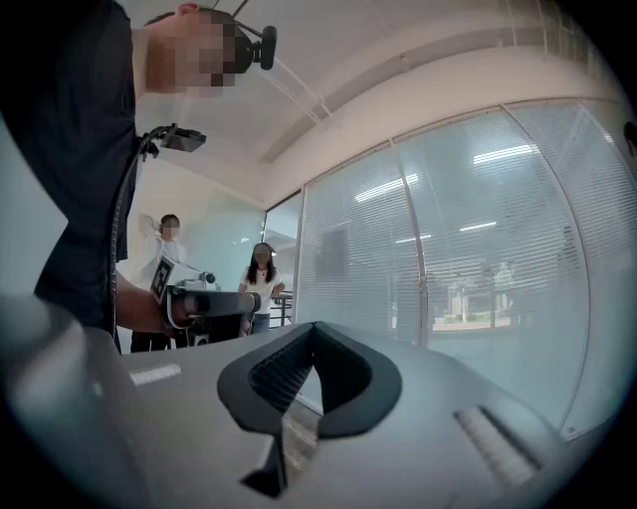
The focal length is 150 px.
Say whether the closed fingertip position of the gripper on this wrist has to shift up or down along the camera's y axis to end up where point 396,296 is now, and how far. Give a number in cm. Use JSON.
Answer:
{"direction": "down", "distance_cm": 23.0}

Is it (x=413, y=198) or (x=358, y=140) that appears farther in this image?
(x=358, y=140)

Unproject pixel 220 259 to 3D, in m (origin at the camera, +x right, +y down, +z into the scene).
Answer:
(-1.167, 0.123, 1.646)

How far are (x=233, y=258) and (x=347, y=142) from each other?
191.1 cm

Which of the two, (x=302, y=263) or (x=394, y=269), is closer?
(x=394, y=269)

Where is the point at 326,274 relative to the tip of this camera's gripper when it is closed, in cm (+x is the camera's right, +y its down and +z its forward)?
(8.9, 14.9, 109.6)

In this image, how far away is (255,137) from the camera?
1.978 m

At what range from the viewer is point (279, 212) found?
204.5cm

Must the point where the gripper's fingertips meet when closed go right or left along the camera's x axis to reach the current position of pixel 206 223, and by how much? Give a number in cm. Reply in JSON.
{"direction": "left", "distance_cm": 133.2}

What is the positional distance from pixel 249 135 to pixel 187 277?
267.4 centimetres

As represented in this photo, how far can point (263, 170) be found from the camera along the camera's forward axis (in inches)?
91.89

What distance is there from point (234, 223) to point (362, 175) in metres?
1.659

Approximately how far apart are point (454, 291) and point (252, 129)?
2959 millimetres

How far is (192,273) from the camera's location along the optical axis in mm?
222

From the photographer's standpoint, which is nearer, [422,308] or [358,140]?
[422,308]

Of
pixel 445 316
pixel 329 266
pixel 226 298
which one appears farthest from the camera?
pixel 329 266

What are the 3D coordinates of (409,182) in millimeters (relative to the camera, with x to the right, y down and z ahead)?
(652, -475, 909)

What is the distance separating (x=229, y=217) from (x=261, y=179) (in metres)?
0.910

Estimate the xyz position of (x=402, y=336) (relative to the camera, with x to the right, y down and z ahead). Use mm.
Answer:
(495, 501, 731)

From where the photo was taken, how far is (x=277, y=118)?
1.746 metres

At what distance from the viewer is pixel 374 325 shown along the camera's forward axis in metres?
0.861

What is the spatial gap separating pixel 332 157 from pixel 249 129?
1.531 m

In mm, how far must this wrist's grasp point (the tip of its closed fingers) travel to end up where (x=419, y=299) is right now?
889

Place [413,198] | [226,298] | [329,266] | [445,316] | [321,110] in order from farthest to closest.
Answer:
1. [321,110]
2. [329,266]
3. [413,198]
4. [445,316]
5. [226,298]

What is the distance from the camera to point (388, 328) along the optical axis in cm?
80.2

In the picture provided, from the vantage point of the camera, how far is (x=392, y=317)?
2.643 ft

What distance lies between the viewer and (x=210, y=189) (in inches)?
65.55
